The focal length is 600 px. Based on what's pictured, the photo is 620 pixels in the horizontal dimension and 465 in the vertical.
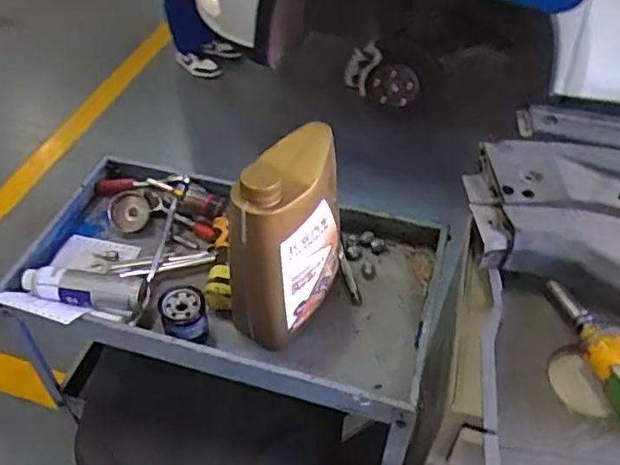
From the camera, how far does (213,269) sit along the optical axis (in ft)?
3.174

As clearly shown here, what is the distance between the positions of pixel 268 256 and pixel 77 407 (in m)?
0.611

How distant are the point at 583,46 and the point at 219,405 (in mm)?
1268

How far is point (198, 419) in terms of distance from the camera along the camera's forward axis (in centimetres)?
102.8

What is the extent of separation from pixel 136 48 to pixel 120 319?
6.602 feet

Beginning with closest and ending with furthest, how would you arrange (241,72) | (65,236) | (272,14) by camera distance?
1. (65,236)
2. (272,14)
3. (241,72)

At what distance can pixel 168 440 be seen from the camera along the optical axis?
101.0cm

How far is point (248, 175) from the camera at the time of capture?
73.6 centimetres

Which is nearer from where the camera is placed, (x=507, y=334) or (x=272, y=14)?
(x=507, y=334)

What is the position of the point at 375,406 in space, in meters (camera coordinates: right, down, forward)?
(0.089, 0.239, 0.828)

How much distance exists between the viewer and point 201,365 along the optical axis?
0.888 meters

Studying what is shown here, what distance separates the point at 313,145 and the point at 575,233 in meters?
0.427

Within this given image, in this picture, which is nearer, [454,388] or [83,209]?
[454,388]

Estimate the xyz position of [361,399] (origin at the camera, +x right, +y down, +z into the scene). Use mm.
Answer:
(70, 229, 830)

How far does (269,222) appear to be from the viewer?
75.7 cm

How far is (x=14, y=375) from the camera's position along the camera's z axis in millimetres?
1678

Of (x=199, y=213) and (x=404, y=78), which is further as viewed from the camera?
(x=404, y=78)

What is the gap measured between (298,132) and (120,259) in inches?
17.71

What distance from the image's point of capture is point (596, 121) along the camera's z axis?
105.9 cm

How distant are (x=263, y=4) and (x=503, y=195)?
1.135m

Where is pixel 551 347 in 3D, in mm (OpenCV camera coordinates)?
(335, 160, 850)

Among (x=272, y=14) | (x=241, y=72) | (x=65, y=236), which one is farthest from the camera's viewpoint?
(x=241, y=72)

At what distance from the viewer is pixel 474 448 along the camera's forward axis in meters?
0.808
